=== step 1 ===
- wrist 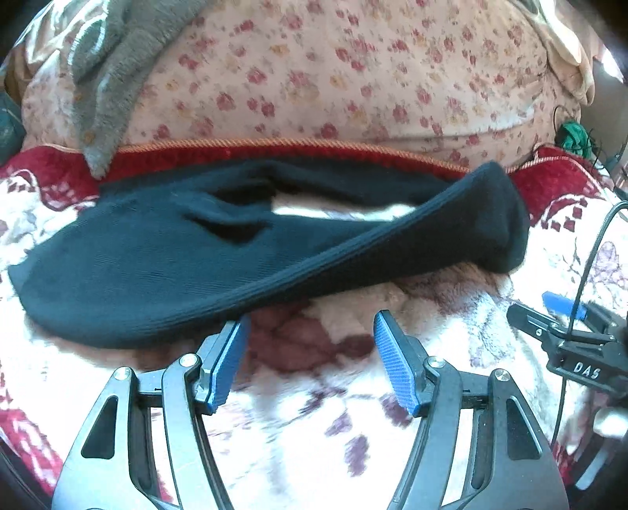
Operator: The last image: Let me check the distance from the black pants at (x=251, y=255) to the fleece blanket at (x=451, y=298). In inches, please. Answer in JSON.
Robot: {"answer_in": 5.6}
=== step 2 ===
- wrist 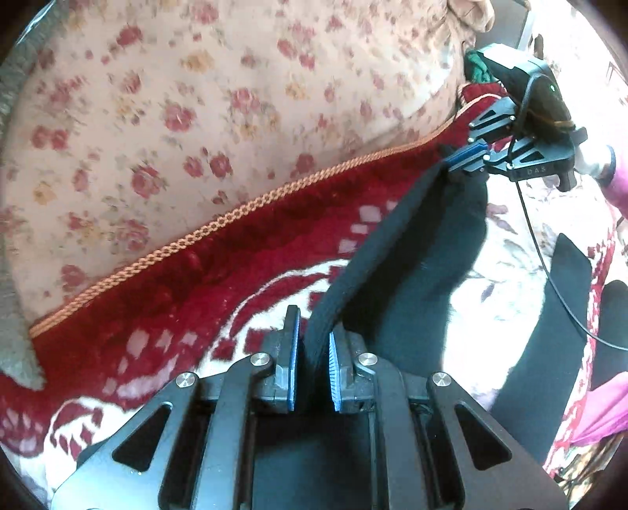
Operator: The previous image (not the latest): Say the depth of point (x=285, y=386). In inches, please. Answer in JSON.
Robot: {"answer_in": 4.5}
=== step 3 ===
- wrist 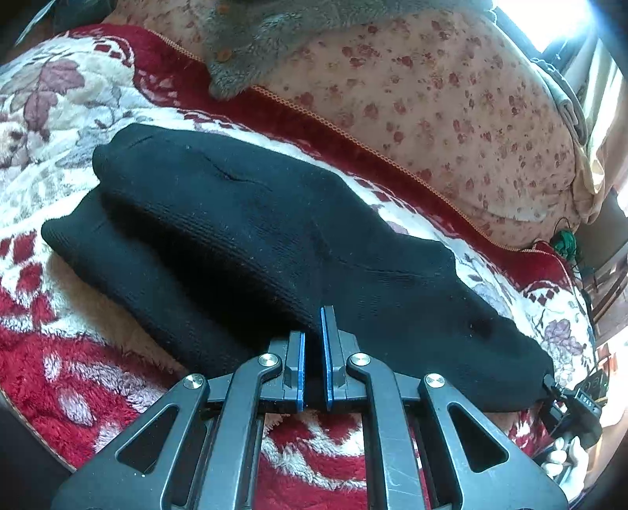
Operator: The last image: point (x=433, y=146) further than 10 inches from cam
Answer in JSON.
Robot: {"answer": true}
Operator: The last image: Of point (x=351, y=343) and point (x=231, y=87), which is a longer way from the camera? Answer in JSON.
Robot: {"answer": "point (x=231, y=87)"}
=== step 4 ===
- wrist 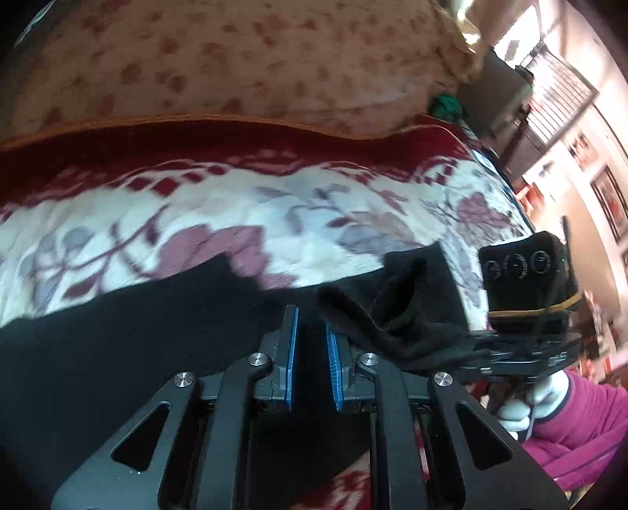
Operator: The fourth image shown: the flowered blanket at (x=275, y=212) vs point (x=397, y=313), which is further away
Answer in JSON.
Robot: {"answer": "flowered blanket at (x=275, y=212)"}
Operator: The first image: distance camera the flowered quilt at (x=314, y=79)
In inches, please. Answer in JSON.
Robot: {"answer_in": 10.9}
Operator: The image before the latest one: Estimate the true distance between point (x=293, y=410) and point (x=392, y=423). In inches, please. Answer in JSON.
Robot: {"answer_in": 1.2}
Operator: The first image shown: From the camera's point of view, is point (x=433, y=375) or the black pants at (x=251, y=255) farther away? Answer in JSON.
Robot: {"answer": "black pants at (x=251, y=255)"}
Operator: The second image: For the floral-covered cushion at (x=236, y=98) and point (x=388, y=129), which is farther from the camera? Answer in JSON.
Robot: {"answer": "point (x=388, y=129)"}
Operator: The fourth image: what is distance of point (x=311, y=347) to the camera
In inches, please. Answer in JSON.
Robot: {"answer_in": 4.8}
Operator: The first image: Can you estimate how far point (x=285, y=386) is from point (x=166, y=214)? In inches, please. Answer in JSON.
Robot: {"answer_in": 6.5}
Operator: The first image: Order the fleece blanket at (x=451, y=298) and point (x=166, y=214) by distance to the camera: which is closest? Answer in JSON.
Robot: {"answer": "fleece blanket at (x=451, y=298)"}
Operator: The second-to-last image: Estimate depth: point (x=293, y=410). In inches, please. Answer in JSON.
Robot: {"answer_in": 2.5}
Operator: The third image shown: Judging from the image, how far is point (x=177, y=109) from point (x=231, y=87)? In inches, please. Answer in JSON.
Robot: {"answer_in": 3.6}
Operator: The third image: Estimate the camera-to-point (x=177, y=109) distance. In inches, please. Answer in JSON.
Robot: {"answer_in": 10.6}
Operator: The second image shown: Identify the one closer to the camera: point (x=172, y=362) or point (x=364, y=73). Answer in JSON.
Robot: {"answer": "point (x=172, y=362)"}
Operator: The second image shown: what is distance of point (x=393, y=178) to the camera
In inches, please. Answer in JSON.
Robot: {"answer_in": 11.7}
